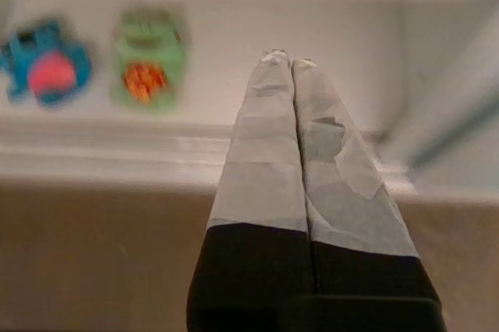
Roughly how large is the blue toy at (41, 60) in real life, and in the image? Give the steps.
True span ~ 14.8 cm
Opposite edges: (27, 26), (59, 103)
Span in pixels = sqrt((59 - 27)**2 + (103 - 26)**2) = 83 px
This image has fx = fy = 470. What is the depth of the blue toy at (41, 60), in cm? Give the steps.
Distance from the camera = focal length * true span / span in pixels = 470 * 14.8 / 83 = 83.8 cm
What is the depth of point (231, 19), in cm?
87.4
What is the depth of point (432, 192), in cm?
72.9
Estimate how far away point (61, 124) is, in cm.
82.3
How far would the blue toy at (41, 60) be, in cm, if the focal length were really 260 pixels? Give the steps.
Distance from the camera = focal length * true span / span in pixels = 260 * 14.8 / 83 = 46.4 cm
